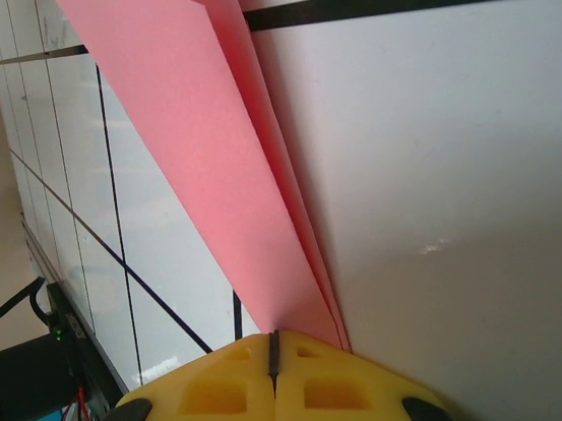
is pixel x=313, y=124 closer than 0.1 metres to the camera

yes

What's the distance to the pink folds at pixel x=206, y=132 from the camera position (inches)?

3.5 inches

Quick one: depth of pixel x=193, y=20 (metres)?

0.080 metres

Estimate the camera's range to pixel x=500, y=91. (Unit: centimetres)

5.0 centimetres

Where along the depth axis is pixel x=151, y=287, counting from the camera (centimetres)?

17.0 centimetres

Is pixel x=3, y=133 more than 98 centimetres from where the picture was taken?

no

